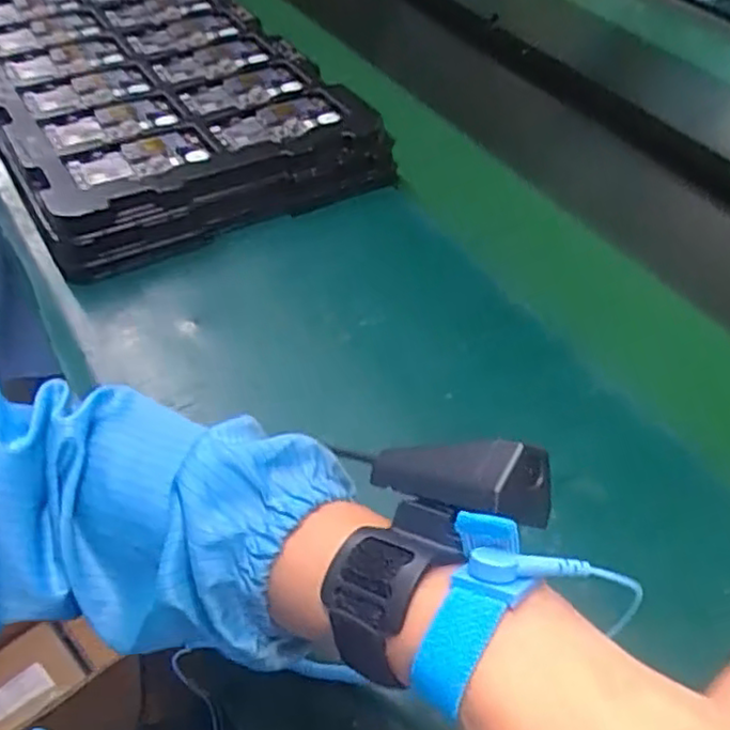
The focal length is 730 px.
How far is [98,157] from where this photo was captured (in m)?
0.705

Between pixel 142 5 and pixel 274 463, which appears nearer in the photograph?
pixel 274 463

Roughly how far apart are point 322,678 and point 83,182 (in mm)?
501

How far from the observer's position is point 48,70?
2.804 feet

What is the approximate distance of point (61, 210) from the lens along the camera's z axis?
642 mm

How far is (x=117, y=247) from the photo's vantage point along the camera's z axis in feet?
2.109

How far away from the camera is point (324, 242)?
0.689m

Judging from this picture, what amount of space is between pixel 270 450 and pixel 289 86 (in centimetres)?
60.9

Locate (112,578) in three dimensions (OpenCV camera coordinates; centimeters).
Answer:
(-11.3, 9.6, 31.5)

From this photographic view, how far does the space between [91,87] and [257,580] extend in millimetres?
709

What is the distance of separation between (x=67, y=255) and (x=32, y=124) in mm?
188

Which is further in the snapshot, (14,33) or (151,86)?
(14,33)

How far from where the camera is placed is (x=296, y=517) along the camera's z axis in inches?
10.92

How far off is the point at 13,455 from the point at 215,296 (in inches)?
13.50

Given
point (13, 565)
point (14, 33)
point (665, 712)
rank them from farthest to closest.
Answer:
point (14, 33)
point (13, 565)
point (665, 712)

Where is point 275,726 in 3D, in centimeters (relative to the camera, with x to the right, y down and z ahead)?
(-5.2, 20.6, 39.0)

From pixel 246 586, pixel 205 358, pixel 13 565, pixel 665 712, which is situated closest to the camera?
pixel 665 712

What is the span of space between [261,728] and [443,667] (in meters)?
0.217

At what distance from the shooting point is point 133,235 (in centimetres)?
64.7

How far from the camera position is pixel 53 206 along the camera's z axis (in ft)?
2.126

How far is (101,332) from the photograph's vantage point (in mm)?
626

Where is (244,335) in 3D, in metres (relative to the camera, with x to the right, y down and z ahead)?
(-0.103, -0.023, 0.627)

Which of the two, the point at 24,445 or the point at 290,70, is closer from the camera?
the point at 24,445
